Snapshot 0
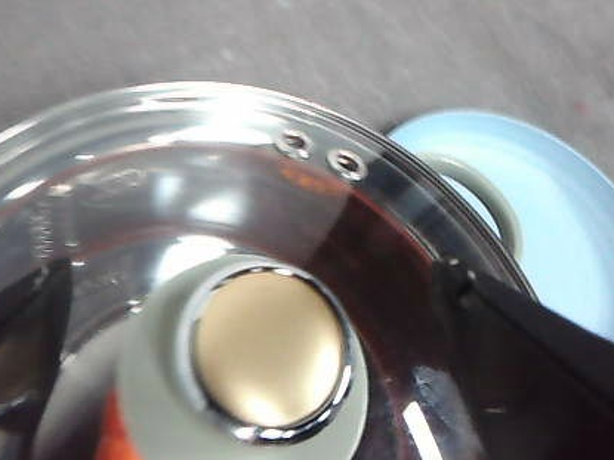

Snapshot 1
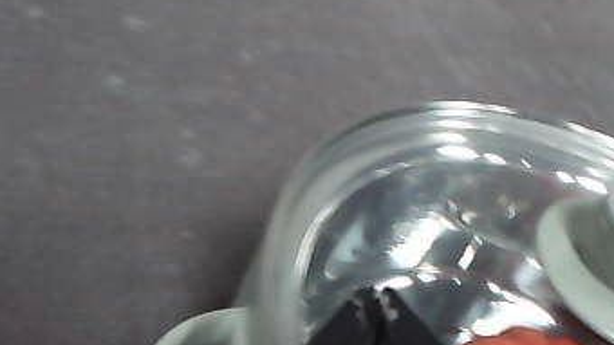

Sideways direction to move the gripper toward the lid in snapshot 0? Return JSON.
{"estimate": "left"}
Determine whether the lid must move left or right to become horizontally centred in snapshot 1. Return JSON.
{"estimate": "left"}
